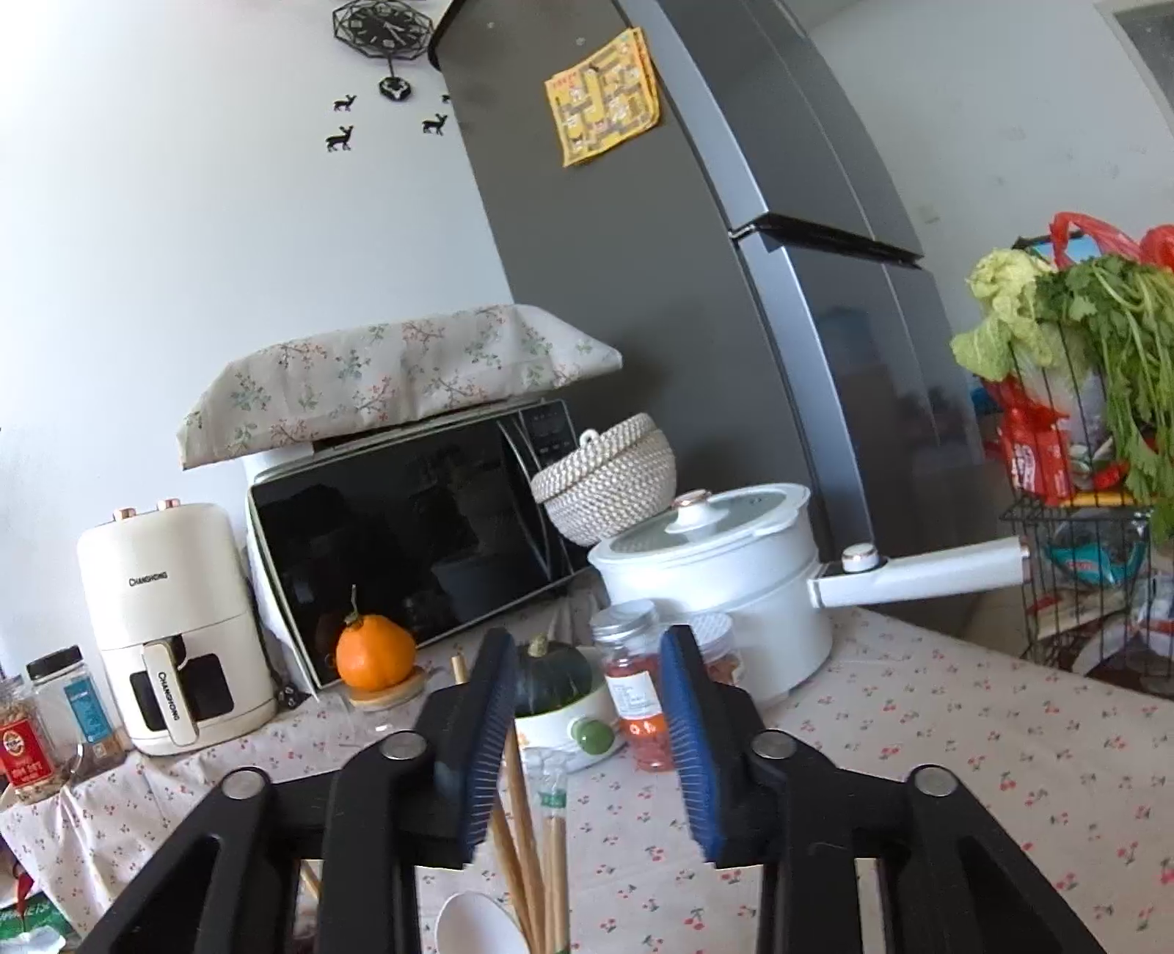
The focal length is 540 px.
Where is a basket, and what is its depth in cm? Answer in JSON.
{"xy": [617, 481], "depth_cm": 58.5}
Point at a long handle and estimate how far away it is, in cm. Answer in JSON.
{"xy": [156, 654], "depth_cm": 42.3}
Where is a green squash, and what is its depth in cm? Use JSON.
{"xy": [556, 674], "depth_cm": 50.1}
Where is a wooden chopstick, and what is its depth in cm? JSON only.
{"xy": [515, 866], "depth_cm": 15.0}
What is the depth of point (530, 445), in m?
0.730
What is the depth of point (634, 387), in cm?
92.0
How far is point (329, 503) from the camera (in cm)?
57.1
